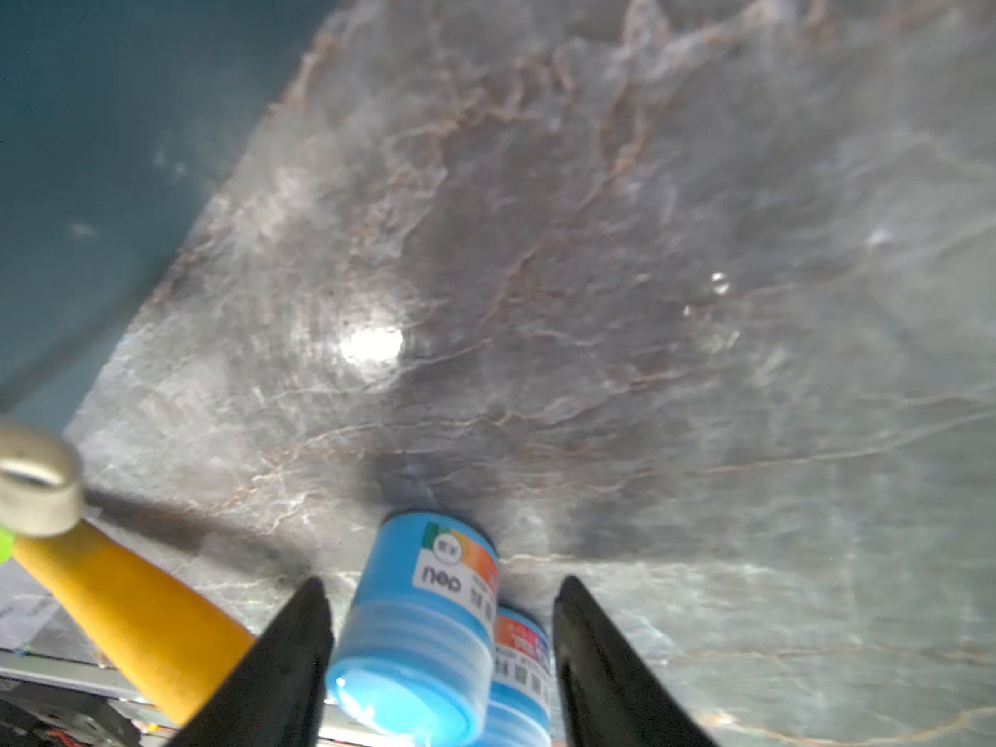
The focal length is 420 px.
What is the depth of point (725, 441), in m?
0.078
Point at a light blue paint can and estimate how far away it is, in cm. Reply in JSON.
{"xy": [411, 662], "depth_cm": 7.9}
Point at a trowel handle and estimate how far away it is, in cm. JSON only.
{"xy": [15, 467], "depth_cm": 6.0}
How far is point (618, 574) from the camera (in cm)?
10.2
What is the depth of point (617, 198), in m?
0.061
